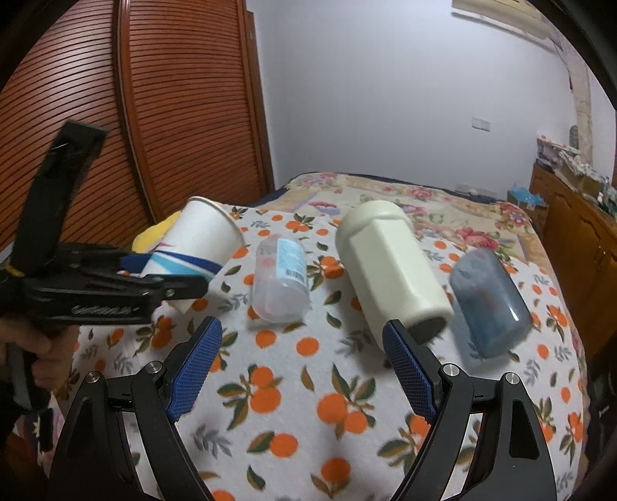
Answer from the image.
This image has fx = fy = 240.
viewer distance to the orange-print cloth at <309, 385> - 0.17 m.
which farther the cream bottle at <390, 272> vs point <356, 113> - Point <356, 113>.
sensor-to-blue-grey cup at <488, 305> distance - 0.16 m.
